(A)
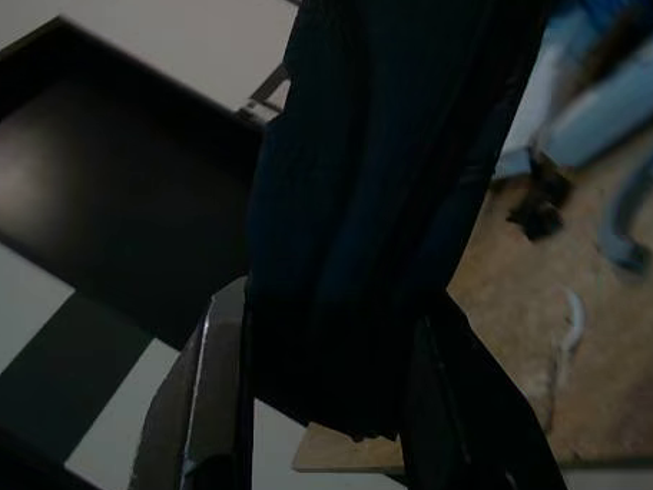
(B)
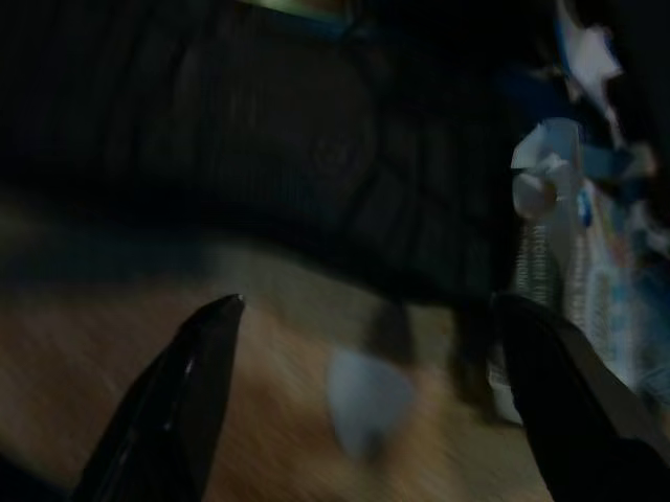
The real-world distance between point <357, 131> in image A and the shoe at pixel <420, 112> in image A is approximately 1.0 centimetres.
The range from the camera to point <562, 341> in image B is 7.8 centimetres.
